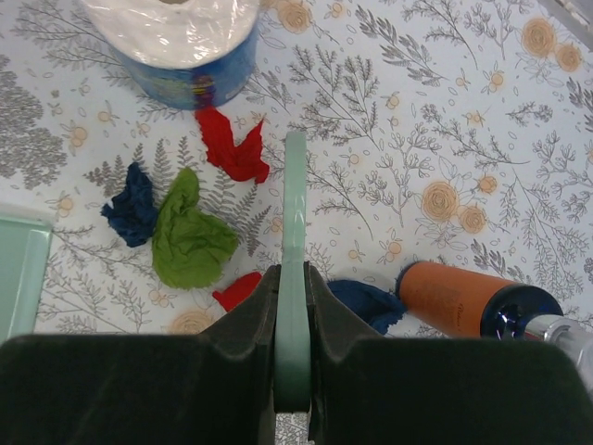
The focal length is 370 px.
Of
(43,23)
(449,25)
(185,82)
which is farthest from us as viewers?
(449,25)

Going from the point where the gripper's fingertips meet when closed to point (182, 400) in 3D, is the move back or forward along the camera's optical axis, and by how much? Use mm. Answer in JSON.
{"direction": "back", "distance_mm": 115}

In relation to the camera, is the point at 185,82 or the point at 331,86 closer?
the point at 185,82

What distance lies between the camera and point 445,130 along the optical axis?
14.11 inches

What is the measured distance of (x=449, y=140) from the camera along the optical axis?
36.0cm

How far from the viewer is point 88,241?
0.306 metres

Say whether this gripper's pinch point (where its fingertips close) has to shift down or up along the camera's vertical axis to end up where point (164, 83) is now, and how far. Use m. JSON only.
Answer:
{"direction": "up", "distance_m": 0.117}

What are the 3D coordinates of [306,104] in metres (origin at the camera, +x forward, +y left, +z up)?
(0.334, -0.009, 0.112)

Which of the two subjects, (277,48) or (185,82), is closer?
(185,82)

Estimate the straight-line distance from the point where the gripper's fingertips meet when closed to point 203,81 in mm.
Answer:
166

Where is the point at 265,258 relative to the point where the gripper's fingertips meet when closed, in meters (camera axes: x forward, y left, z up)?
(0.182, 0.027, -0.010)

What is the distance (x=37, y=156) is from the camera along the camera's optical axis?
0.297 meters

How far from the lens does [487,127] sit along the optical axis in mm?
366

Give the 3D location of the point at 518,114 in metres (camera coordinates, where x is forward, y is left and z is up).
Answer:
(0.372, -0.229, 0.116)

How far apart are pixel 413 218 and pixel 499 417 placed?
34.0cm

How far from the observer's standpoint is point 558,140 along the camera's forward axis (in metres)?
0.381

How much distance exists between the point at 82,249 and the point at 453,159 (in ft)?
1.157

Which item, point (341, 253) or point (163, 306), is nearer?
point (163, 306)

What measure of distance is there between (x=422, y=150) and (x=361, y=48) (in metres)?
0.113

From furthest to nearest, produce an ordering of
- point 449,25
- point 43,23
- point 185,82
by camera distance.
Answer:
1. point 449,25
2. point 43,23
3. point 185,82

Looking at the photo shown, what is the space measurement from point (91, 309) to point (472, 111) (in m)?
0.401

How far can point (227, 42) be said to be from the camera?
0.219m

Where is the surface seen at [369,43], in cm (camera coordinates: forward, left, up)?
(34.3, -6.9, 17.4)

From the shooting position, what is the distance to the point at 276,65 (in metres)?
0.329

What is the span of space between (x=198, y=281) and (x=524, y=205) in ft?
1.097

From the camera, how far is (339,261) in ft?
1.127

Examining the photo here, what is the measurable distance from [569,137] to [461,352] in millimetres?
457
